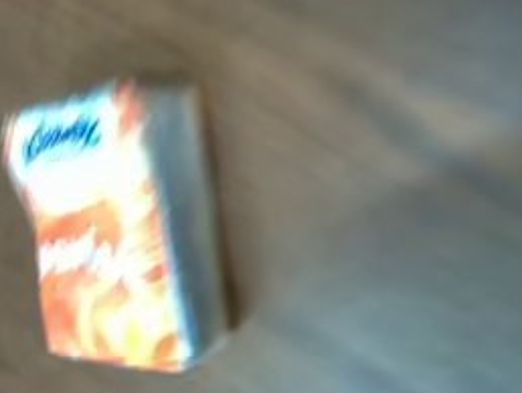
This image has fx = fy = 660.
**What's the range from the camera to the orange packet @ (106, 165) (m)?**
0.161 meters

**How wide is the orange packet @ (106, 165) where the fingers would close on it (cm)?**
4.8 centimeters

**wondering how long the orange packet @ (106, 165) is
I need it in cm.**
7.4 centimeters

